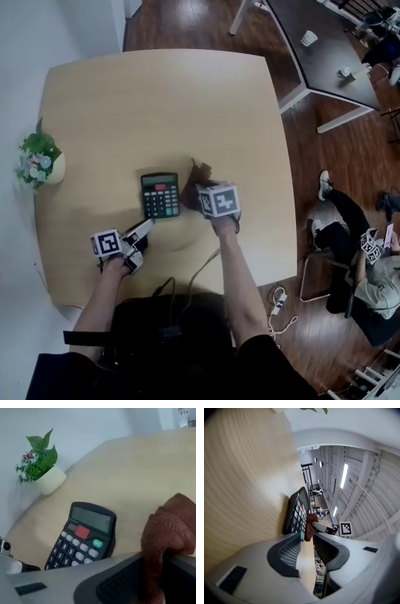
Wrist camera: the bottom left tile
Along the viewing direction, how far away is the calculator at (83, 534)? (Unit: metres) 0.191 metres
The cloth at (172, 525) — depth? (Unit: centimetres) 7.9 centimetres
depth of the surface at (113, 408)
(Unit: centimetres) 75.7 centimetres
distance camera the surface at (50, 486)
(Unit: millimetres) 490 millimetres
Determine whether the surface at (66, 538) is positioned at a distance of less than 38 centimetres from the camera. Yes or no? Yes
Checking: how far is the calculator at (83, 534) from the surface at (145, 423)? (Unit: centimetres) 115.7 centimetres
